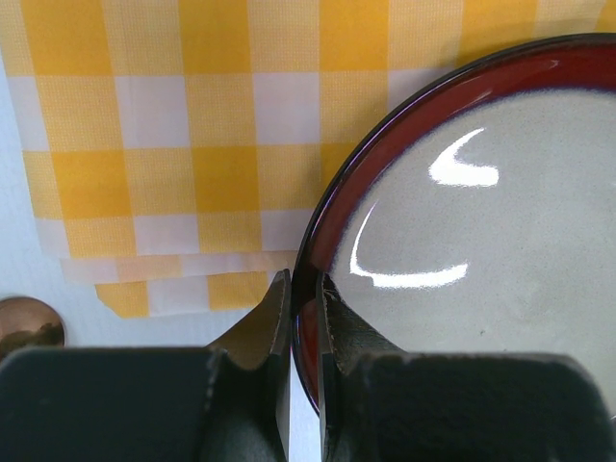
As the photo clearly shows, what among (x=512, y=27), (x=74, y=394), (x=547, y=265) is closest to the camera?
(x=74, y=394)

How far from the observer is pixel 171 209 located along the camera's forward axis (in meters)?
0.150

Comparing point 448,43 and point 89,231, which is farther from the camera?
point 89,231

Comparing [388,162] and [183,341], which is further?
[183,341]

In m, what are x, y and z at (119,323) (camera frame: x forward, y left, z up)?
(0.167, 0.078, -0.035)

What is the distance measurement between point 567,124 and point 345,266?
0.096 metres

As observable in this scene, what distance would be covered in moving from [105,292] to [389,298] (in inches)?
4.68

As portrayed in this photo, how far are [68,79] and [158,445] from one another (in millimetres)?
146

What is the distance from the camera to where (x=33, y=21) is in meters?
0.127

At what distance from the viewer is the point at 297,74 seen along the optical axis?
134mm

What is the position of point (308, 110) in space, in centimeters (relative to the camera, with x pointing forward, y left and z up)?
(13.7, -0.4, 4.8)

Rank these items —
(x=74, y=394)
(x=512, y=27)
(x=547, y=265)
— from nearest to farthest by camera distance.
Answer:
(x=74, y=394) → (x=512, y=27) → (x=547, y=265)

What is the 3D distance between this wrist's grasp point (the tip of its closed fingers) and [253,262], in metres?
0.021

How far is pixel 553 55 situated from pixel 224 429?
14.7 centimetres

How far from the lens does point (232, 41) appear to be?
131 millimetres

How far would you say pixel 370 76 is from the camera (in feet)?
0.434

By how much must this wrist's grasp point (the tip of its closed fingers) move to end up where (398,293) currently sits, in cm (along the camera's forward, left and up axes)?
(0.3, -4.2, -0.3)

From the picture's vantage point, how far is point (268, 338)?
84 millimetres

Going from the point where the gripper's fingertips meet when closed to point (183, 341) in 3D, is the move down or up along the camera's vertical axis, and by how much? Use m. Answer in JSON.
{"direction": "down", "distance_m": 0.026}

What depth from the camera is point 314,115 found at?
13.7cm

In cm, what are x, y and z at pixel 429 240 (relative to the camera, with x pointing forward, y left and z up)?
(14.6, -5.1, 0.1)

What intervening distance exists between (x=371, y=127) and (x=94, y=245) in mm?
119

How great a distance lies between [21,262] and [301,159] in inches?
4.96

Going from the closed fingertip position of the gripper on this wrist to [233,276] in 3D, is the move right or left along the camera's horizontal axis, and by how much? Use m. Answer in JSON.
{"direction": "left", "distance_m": 0.026}

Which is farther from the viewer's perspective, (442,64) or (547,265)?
(547,265)

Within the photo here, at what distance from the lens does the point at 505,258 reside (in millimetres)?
150

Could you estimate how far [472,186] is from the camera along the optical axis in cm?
13.9
